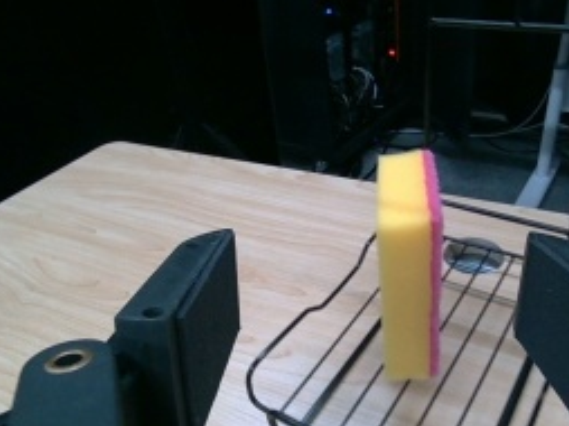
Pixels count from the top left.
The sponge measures 3 centimetres across.
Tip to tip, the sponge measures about 13 centimetres.
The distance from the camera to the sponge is 23 centimetres.
